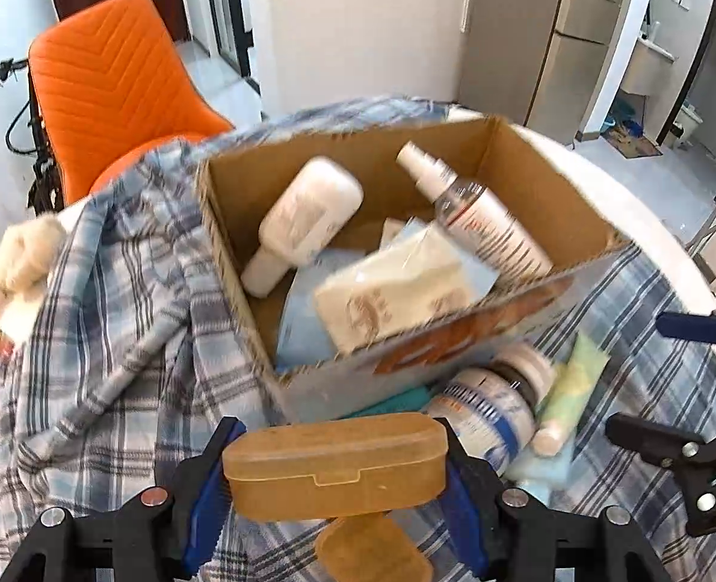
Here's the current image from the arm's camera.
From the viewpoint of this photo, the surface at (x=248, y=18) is 178.8 cm away.
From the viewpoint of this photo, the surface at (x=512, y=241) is 21.5 cm away.
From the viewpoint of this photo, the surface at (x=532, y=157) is 22.5 cm away.
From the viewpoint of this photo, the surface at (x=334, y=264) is 23.5 cm away.
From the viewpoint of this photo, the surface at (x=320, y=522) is 17.1 cm away.
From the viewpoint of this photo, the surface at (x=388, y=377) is 16.7 cm away.
